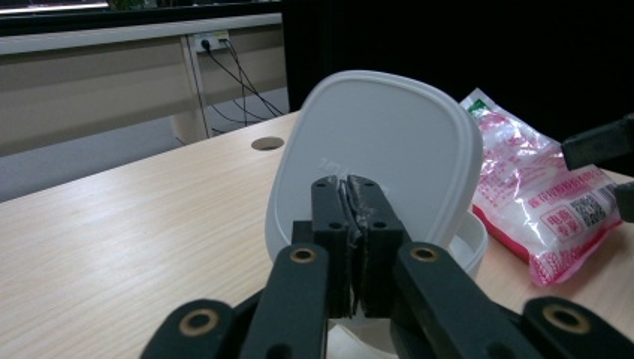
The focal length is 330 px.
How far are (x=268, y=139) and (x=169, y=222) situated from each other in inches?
8.49

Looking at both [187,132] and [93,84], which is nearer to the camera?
[93,84]

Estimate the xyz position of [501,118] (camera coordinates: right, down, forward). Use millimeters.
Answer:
(205, -68, 359)

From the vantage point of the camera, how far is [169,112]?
61.81 inches

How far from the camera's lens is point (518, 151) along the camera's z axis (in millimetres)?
316

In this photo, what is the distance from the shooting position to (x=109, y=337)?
0.726 feet

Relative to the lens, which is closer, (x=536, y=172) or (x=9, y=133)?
(x=536, y=172)

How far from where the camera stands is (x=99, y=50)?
131.6 cm

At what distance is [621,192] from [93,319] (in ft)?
1.144

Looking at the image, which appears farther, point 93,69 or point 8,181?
point 8,181

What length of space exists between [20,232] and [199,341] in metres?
0.391

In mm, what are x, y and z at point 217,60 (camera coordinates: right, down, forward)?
(-491, -587, 1593)

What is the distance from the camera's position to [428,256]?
0.242 feet

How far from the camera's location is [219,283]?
0.259 meters

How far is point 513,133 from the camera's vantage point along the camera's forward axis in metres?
0.341

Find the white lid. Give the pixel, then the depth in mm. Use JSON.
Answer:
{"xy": [379, 150], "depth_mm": 119}

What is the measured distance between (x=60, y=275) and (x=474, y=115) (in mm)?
440

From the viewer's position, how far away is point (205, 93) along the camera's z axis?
1630mm
